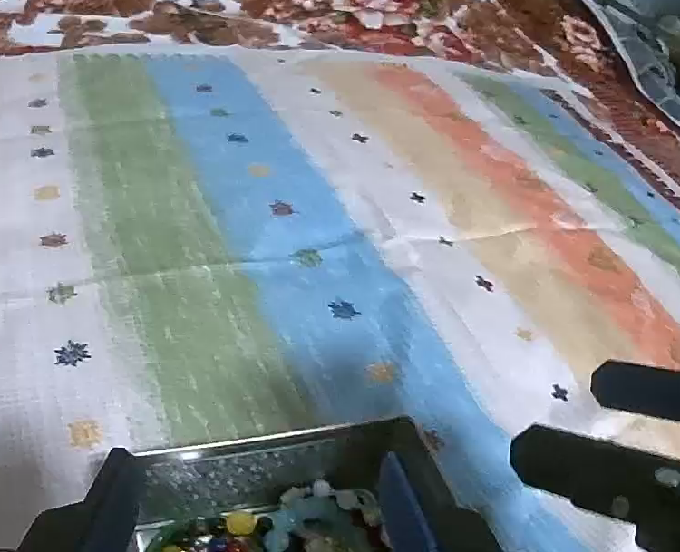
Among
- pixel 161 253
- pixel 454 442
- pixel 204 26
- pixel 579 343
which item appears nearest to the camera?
pixel 454 442

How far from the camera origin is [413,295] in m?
0.436

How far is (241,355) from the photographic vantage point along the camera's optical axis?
1.143 ft

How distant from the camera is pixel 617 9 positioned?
1.337 m

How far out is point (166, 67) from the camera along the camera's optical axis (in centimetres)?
63.6

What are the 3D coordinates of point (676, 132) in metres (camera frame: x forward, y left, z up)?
(1.066, -0.769, 0.333)

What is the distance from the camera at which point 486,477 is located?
32.3cm

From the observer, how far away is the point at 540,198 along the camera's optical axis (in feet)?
2.071

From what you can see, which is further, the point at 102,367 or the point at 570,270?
the point at 570,270

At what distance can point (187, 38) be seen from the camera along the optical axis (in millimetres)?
728

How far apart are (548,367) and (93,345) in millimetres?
336

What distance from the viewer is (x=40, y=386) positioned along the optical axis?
0.935 feet

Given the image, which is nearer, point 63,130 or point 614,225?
point 63,130

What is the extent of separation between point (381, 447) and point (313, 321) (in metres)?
0.130

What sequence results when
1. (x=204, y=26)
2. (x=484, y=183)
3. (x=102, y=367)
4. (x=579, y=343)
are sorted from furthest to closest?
(x=204, y=26)
(x=484, y=183)
(x=579, y=343)
(x=102, y=367)

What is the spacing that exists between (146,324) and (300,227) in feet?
0.542

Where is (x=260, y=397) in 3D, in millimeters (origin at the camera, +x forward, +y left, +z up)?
(328, 47, -73)

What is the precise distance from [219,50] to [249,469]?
2.087ft

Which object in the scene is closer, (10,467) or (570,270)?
(10,467)

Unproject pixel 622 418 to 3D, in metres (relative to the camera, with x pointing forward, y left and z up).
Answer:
(0.395, -0.229, -0.106)

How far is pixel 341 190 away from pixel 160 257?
19.3 cm

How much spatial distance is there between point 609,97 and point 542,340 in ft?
2.975

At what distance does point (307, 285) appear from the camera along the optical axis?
41.2 cm
